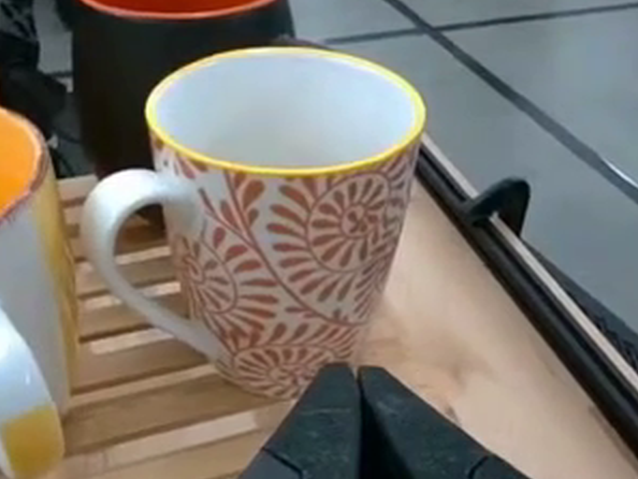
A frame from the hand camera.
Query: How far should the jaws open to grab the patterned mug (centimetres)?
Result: roughly 8.0 centimetres
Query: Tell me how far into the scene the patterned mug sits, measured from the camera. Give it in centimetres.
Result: roughly 19.3 centimetres
